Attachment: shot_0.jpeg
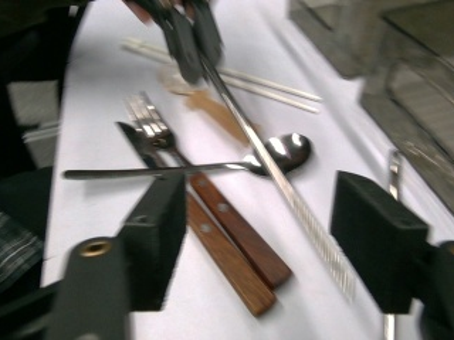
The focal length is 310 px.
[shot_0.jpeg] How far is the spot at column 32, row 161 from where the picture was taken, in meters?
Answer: 0.454m.
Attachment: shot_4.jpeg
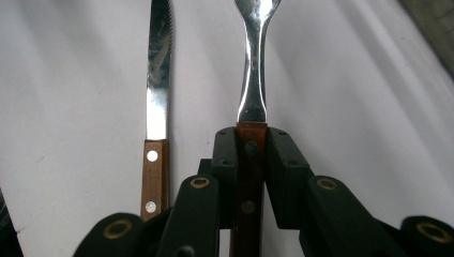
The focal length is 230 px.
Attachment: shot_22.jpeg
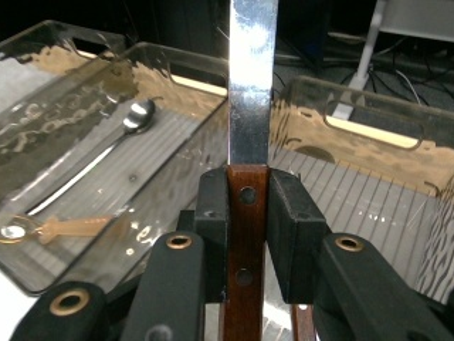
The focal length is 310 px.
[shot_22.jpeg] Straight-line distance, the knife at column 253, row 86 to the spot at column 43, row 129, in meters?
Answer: 0.299m.
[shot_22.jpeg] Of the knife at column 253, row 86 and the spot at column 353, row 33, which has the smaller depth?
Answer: The knife at column 253, row 86.
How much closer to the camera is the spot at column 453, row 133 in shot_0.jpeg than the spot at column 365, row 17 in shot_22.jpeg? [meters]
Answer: 1.464m.
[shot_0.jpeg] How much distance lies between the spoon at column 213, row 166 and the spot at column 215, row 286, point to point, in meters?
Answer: 0.088m.
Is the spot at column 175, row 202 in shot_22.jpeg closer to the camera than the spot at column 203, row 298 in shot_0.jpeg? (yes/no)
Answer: No.
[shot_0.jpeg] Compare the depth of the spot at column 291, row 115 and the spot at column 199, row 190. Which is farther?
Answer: The spot at column 291, row 115.
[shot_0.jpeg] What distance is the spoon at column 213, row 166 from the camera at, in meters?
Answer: 0.234m.
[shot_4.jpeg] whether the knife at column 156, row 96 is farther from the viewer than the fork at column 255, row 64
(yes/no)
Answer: Yes.
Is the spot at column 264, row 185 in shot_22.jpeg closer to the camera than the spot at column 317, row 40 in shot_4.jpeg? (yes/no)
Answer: Yes.
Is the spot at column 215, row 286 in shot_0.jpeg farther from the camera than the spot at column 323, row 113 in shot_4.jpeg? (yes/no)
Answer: Yes.
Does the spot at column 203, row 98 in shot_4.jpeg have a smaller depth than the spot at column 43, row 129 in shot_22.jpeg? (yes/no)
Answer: Yes.
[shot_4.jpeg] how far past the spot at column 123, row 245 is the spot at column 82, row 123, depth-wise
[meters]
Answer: 0.092m.
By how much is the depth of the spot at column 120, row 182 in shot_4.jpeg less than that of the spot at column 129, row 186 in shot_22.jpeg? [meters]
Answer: 0.171m.
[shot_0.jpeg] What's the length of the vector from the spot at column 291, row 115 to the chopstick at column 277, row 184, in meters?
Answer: 0.086m.
